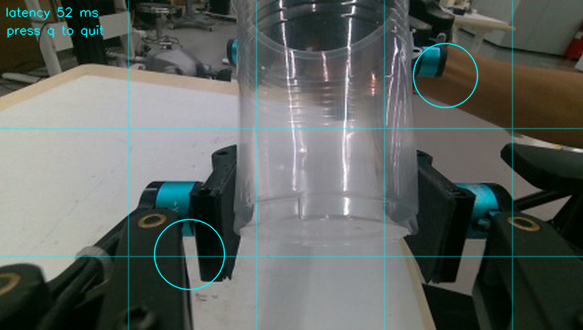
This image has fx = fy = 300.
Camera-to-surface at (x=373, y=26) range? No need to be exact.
Looks like 3 inches.

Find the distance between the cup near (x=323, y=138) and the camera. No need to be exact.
It's roughly 3 inches from the lens.

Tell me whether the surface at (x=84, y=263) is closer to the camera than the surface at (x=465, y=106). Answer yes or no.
Yes

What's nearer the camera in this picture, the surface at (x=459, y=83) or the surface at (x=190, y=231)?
The surface at (x=190, y=231) is closest.

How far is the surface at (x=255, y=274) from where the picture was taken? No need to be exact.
9 inches, roughly.

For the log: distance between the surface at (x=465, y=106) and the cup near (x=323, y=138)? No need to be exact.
About 12 inches apart.

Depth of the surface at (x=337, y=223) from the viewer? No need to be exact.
It's about 3 inches away.

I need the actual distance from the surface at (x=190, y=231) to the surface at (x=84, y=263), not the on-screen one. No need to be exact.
My estimate is 1 inch.

